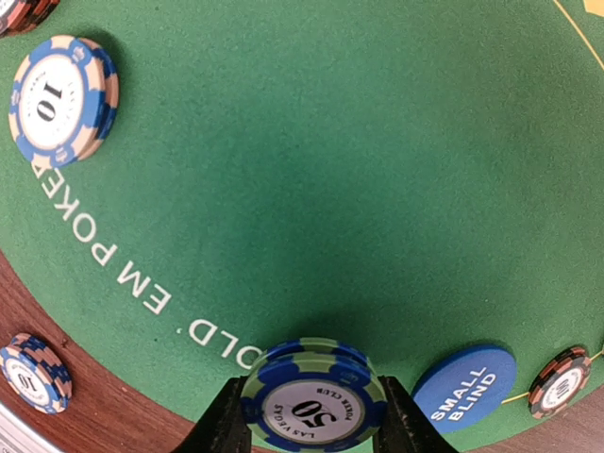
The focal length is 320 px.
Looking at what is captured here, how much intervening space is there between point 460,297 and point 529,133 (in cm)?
5.9

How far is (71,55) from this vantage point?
0.209 feet

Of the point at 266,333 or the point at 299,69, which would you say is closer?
the point at 299,69

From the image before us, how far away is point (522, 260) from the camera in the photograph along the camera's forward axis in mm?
94

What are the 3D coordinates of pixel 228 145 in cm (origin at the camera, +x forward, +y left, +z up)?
(8.3, 2.1, 2.1)

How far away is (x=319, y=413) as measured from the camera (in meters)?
0.079

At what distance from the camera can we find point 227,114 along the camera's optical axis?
8.1 centimetres

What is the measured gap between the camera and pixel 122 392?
0.111m

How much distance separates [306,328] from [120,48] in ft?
0.342

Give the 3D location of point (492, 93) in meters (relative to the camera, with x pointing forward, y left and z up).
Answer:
(0.079, -0.055, 0.039)

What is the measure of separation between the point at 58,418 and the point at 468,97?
24.2cm

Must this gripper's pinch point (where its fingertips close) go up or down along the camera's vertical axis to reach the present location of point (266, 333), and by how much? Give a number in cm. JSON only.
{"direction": "up", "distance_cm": 1.9}

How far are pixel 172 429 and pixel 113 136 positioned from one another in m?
0.125

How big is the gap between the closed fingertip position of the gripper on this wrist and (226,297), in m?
0.042

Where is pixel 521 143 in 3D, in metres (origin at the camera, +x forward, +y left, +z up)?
(0.083, -0.068, 0.025)

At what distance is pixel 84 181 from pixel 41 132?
0.071 ft

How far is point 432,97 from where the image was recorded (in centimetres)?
8.0

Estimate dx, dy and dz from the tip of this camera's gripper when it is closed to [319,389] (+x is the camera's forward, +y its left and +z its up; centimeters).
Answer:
(-1.6, -0.2, 1.1)

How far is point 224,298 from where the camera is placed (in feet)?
0.313

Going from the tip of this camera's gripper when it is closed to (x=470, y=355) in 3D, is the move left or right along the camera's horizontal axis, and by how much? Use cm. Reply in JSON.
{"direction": "right", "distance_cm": 5.8}

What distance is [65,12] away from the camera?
6.8 centimetres

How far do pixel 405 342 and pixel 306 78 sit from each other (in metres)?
0.089

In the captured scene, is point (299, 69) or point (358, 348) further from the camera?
point (358, 348)

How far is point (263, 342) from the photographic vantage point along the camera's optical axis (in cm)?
10.0

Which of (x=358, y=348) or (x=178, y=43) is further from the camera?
(x=358, y=348)
